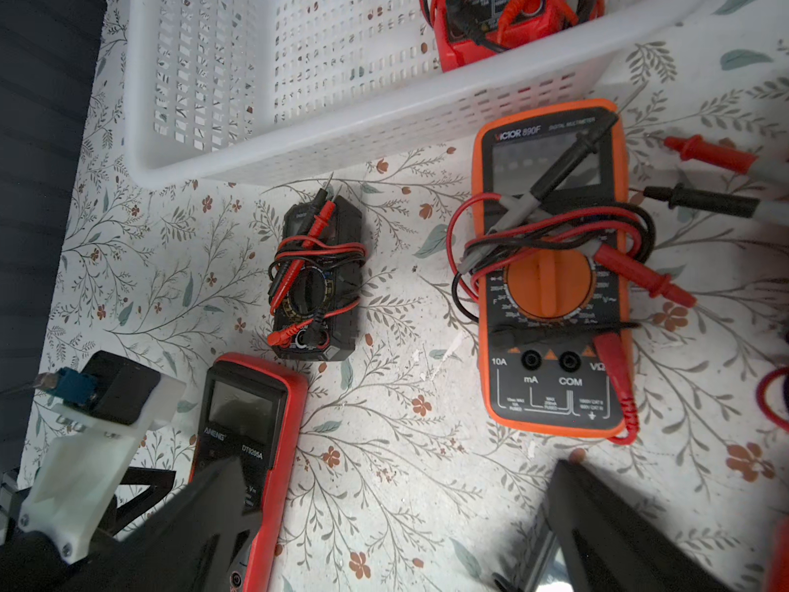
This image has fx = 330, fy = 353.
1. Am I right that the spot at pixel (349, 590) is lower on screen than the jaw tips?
yes
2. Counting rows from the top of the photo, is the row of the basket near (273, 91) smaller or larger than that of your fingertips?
smaller
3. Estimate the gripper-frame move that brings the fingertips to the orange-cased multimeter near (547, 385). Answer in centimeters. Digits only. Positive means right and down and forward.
[8.1, 3.8, 8.2]
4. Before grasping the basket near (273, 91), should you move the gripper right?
no
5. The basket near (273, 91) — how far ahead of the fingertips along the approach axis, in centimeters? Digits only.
32.9
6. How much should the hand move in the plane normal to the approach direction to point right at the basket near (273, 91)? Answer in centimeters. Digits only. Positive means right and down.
[-13.4, -10.7]
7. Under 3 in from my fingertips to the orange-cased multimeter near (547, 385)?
no
